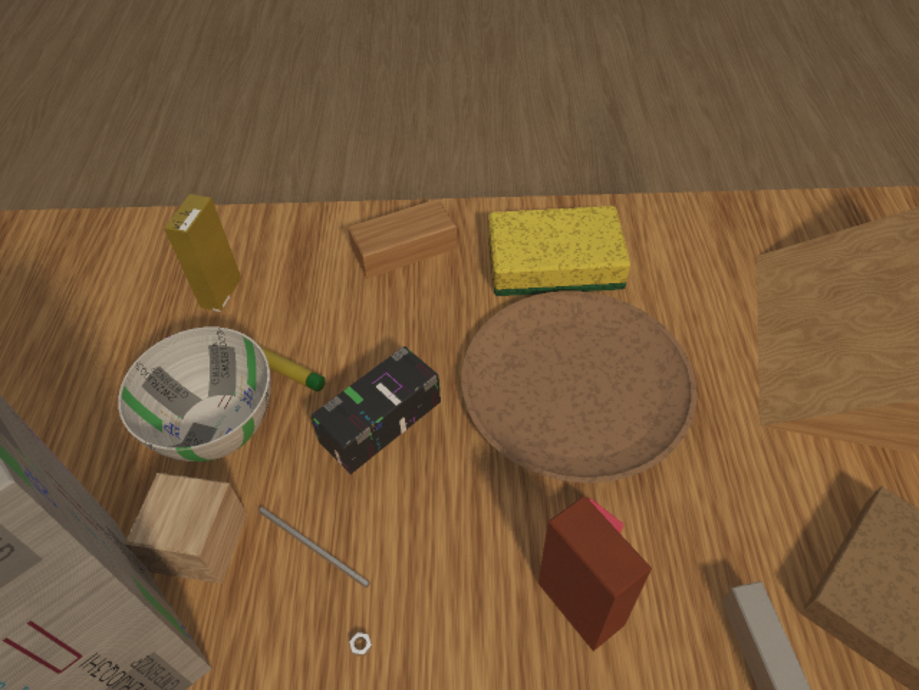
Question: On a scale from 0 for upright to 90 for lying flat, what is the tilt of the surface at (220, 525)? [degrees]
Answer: 1

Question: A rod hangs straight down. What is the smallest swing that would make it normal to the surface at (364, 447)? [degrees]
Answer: 90

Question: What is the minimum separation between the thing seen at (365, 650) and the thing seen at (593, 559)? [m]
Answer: 0.091

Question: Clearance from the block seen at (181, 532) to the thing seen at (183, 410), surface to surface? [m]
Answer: 0.011

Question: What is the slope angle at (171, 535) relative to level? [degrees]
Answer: 0

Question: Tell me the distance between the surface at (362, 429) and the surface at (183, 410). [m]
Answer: 0.123

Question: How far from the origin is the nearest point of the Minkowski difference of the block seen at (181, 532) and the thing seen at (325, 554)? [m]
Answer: 0.006

